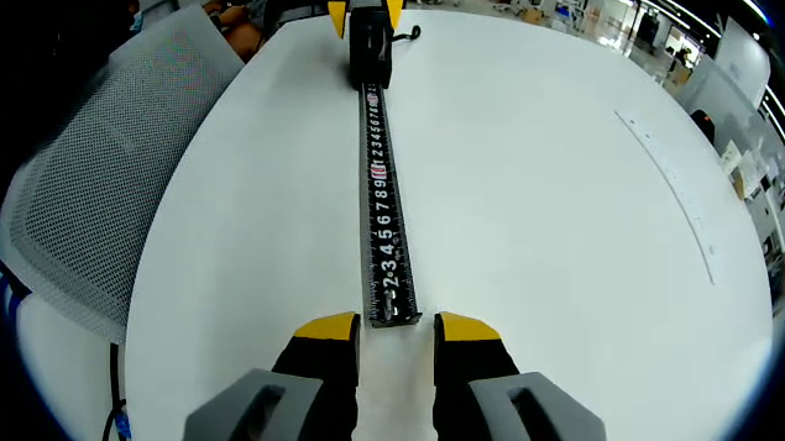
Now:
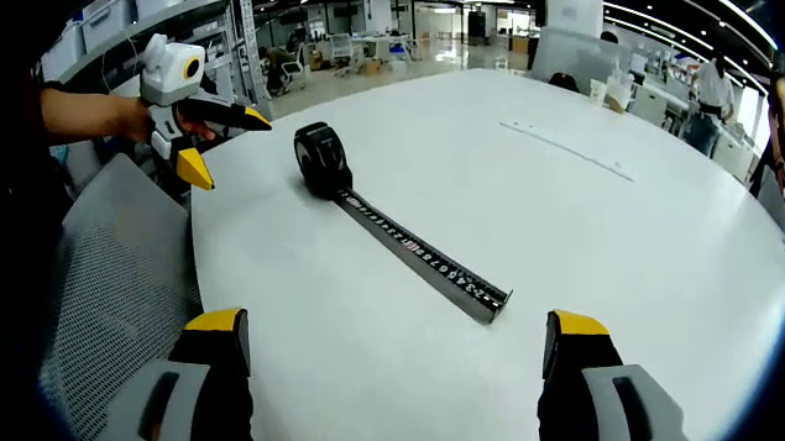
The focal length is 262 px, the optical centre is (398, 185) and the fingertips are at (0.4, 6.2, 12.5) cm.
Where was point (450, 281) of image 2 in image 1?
[376, 239]
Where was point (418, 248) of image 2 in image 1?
[382, 179]
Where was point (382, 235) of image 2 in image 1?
[364, 144]
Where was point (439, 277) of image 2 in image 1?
[368, 226]
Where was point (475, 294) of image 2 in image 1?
[386, 279]
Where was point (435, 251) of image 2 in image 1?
[396, 193]
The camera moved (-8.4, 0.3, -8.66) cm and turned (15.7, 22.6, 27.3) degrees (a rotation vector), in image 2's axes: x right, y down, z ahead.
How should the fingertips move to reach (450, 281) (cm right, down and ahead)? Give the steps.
Same point in image 1: (376, 239)
Lens distortion: small
Without the rotation = (376, 239) rotated by (-15.7, -22.6, -27.3) degrees = (312, 362)
Disparity in x = 312 − 450 = -138 px
Pixels from centre = 312 − 398 = -86 px
Depth = (focal length × move right − pixels from centre × move ahead) / disparity = (262 × (-8.4) − (-86) × (-8.66)) / (-138) = (-2200.8 − 744.76) / (-138) = -2945.56 / (-138) = 21.3 cm
Right of the camera ≈ 4.5 cm
Down from the camera ≈ 8.3 cm
Offset = (right, down, depth) − fingertips = (4.5, 8.3, 21.3) − (0.4, 6.2, 12.5) = (4.1, 2.1, 8.8) cm
Between the fingers? no
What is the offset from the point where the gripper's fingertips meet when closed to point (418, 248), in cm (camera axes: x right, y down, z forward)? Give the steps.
Same point in image 1: (382, 179)
Lens distortion: small
Without the rotation = (382, 179) rotated by (-15.7, -22.6, -27.3) degrees = (288, 290)
Disparity in x = 288 − 418 = -130 px
Pixels from centre = 288 − 398 = -110 px
Depth = (focal length × move right − pixels from centre × move ahead) / disparity = (262 × (-8.4) − (-110) × (-8.66)) / (-130) = (-2200.8 − 952.6) / (-130) = -3153.4 / (-130) = 24.3 cm
Right of the camera ≈ 1.9 cm
Down from the camera ≈ 6.0 cm
Offset = (right, down, depth) − fingertips = (1.9, 6.0, 24.3) − (0.4, 6.2, 12.5) = (1.5, -0.2, 11.8) cm
Between the fingers? no
